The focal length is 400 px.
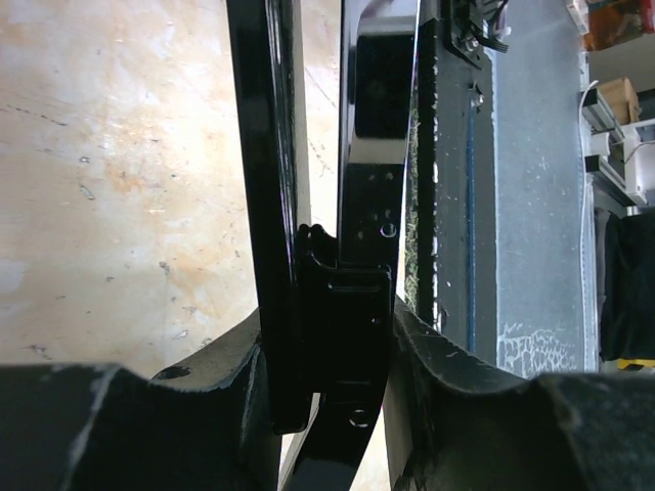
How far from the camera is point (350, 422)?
0.332ft

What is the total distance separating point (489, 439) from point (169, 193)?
167 mm

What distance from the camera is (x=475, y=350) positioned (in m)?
0.38

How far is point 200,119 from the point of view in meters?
0.19

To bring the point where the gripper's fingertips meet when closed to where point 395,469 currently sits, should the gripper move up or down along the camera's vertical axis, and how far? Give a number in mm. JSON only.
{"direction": "down", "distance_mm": 35}

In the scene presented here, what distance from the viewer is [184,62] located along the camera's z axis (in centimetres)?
18.6

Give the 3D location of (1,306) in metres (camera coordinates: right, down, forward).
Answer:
(-0.113, 0.020, 0.134)

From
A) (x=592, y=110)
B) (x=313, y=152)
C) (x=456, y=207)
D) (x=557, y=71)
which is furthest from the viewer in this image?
(x=592, y=110)

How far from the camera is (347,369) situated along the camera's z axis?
98 mm

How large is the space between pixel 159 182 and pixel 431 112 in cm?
25.8

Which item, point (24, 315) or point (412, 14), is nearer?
point (412, 14)

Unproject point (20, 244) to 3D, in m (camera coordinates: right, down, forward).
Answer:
(-0.109, 0.000, 0.139)

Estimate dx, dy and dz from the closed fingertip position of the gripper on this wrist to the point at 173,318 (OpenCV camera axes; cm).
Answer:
(-7.2, 1.3, 2.7)

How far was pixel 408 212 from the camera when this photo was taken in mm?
337

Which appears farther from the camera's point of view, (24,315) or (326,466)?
(24,315)

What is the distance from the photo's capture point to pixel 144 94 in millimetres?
172

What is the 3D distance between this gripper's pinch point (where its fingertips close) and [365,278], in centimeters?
6.0

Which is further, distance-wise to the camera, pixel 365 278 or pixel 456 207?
pixel 456 207

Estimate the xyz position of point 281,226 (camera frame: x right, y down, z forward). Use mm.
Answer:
(-10, -4, 82)

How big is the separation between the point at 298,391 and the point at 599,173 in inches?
32.14

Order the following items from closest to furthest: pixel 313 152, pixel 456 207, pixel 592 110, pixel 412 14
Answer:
pixel 412 14 → pixel 313 152 → pixel 456 207 → pixel 592 110

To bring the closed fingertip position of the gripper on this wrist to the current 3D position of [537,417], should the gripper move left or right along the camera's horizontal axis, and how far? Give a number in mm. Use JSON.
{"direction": "right", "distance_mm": 17}

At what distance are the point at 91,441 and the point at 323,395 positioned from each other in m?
0.07

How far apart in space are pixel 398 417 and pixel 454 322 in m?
0.29

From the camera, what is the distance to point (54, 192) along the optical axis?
14.6 cm

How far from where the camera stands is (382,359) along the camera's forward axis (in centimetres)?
9.7

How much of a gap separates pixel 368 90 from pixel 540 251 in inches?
20.41
